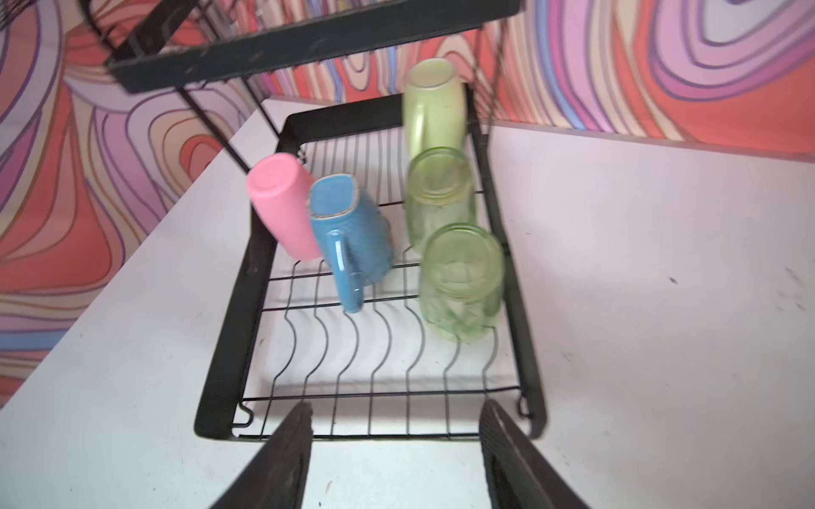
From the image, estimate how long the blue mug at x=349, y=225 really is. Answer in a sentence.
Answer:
The maximum extent of the blue mug at x=349, y=225 is roughly 11.5 cm.
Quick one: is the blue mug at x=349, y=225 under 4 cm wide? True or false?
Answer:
false
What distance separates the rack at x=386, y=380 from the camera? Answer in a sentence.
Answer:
From the lens, the rack at x=386, y=380 is about 28.4 cm away.
